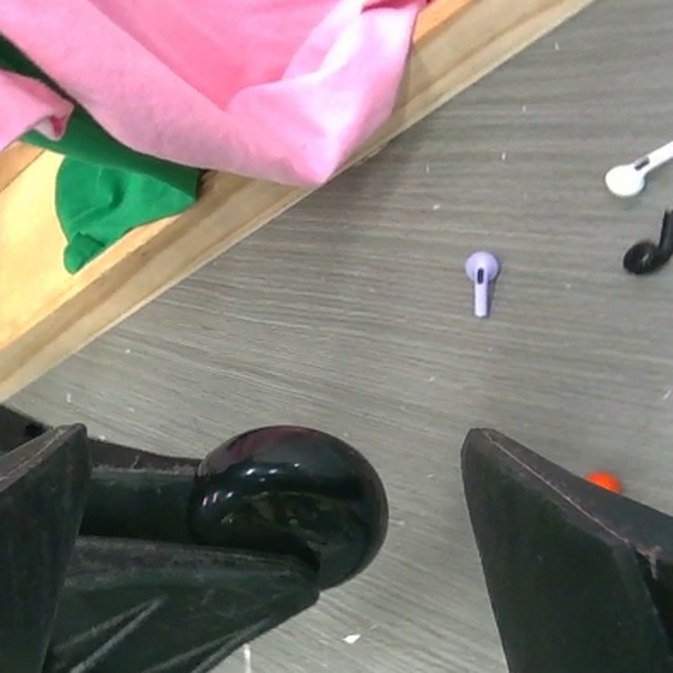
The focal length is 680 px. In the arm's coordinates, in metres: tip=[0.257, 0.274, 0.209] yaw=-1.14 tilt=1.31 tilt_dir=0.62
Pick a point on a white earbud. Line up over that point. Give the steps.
White earbud: pixel (482, 268)
Where the gripper would land: (281, 445)
Offset right in the image ≈ -0.003 m
Offset up in the image ≈ 0.126 m
Image right, in the arm's axes = (cos(yaw), sin(yaw)) = (cos(-1.14), sin(-1.14)) = (0.418, -0.909)
Image up, in the arm's axes = (-sin(yaw), cos(yaw)) = (0.909, 0.418)
Move = offset right × image right + offset up × image up = -0.003 × (0.418, -0.909) + 0.126 × (0.909, 0.418) = (0.113, 0.055) m
New position = tip + move = (0.257, 0.274) + (0.113, 0.055) = (0.370, 0.329) m
Distance to move = √(0.113² + 0.055²) = 0.126 m
Lined up already (within 0.02 m)? 0.126 ≥ 0.02, so no
